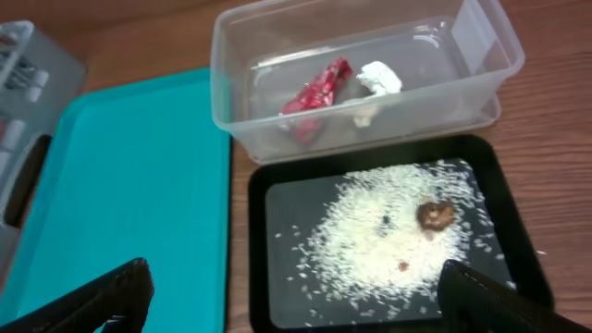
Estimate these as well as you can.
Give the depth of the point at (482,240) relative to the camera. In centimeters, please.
31.3 centimeters.
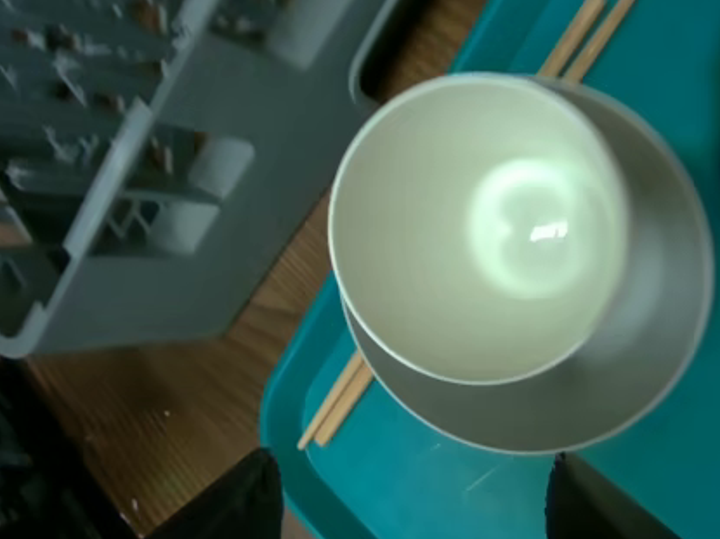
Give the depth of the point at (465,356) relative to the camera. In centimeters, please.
14.0 centimeters.
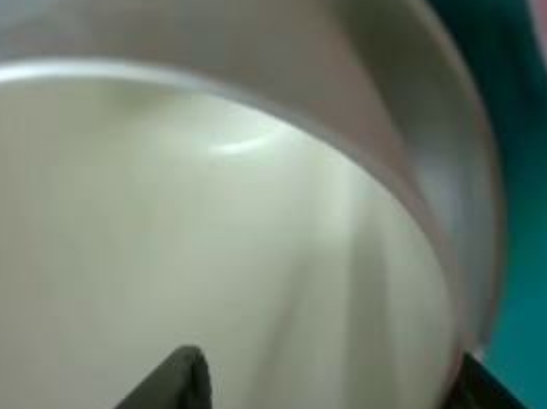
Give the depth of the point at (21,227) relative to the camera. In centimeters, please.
12.5 centimeters.
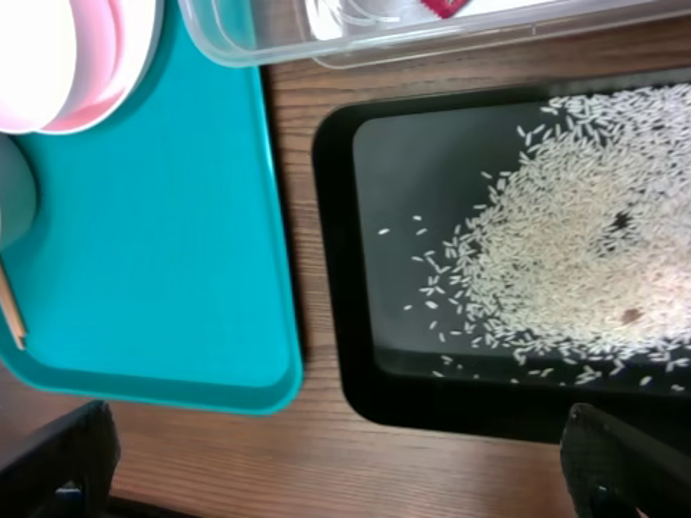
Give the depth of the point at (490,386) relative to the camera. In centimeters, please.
29.4 centimeters.
